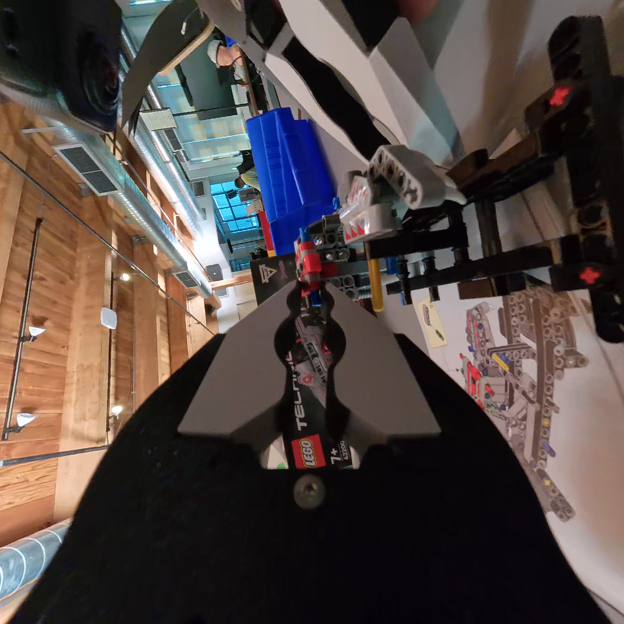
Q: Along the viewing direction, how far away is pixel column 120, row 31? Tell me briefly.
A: Somewhere near 11.1 cm.
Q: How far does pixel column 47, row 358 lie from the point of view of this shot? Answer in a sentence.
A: I'd estimate 286.6 cm.
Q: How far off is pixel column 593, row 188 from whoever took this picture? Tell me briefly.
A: 7.1 cm.
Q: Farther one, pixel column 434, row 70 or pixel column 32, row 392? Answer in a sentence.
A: Pixel column 32, row 392 is more distant.
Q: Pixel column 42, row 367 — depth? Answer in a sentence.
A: The camera is 278.1 cm from pixel column 42, row 367.
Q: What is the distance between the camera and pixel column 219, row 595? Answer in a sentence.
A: It's 3.9 cm away.
